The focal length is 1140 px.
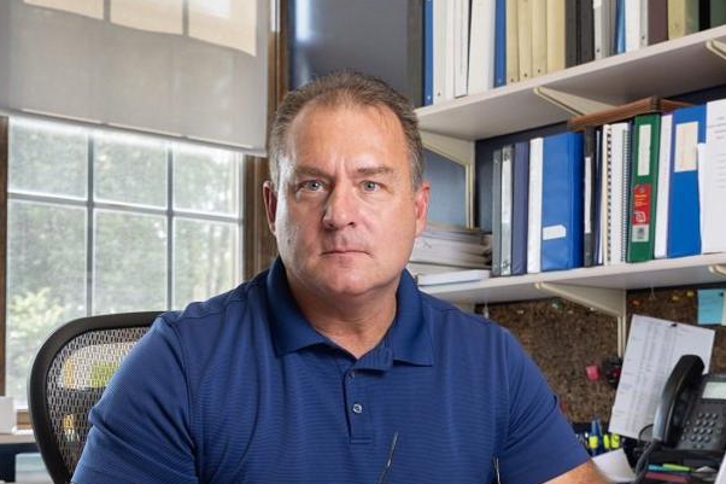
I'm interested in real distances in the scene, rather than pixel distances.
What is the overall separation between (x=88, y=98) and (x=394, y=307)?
202 centimetres

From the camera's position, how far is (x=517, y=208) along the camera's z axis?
8.57 ft

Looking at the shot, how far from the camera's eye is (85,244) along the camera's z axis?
3358 millimetres

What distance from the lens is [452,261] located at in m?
2.76

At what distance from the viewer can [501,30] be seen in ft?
8.88

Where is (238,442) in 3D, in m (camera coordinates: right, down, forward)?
(-0.14, 0.24, 1.36)

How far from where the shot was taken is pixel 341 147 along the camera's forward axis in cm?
149

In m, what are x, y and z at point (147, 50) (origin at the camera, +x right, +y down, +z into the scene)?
(-0.60, -0.54, 3.47)

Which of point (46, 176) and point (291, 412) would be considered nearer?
point (291, 412)

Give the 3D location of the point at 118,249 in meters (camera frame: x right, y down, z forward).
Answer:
(-0.69, 0.03, 3.43)

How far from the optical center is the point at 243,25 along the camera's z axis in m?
3.68

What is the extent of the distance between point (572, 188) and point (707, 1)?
48cm

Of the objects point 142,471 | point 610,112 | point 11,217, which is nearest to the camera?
point 142,471

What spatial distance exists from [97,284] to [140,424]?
6.84 ft

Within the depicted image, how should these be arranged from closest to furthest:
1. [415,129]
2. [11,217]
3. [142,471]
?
[142,471], [415,129], [11,217]

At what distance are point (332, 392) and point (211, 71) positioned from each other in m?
2.31

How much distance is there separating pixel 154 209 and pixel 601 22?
1.60 metres

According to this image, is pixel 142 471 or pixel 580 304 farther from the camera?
pixel 580 304

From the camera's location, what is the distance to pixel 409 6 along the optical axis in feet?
10.3

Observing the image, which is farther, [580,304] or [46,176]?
[46,176]

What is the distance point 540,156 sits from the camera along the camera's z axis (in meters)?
2.54

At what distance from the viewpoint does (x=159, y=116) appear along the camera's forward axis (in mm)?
3465

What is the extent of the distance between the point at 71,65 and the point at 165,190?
0.44 m
